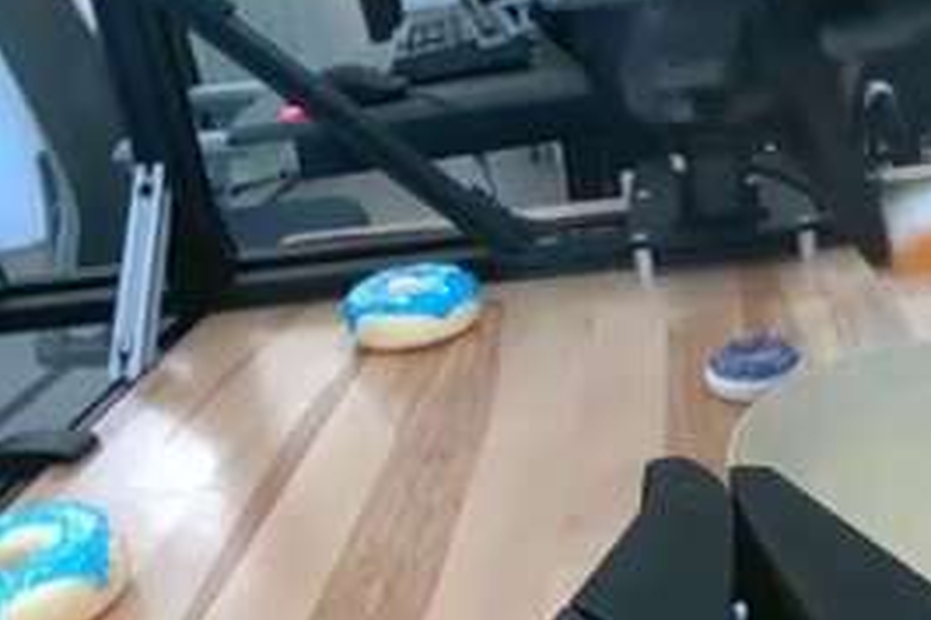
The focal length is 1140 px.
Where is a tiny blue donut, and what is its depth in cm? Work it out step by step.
Position in the image: (414, 306)
Endpoints: (344, 318), (479, 295)
Size in the image = √((479 - 344)² + (318 - 295)²) = 137 px
Real size ≈ 8.1 cm
Distance = focal length · real size / size in the image = 1140 · 8.1 / 137 = 67.4 cm
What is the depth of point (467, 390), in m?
0.609
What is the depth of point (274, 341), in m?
0.720
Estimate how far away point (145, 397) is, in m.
0.658
